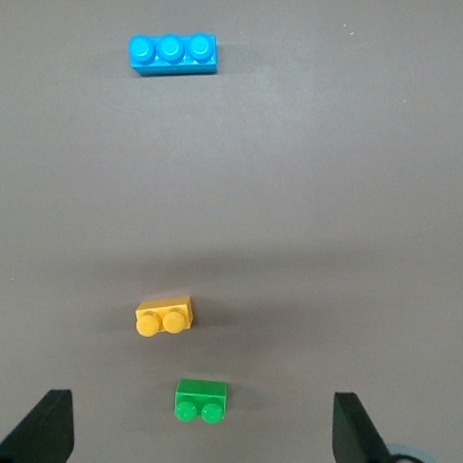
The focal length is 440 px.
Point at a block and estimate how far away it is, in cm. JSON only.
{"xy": [170, 54], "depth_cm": 46.3}
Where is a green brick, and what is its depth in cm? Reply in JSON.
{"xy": [198, 397], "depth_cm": 54.0}
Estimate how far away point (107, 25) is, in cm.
50.8
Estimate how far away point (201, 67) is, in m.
0.491
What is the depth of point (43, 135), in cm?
52.8
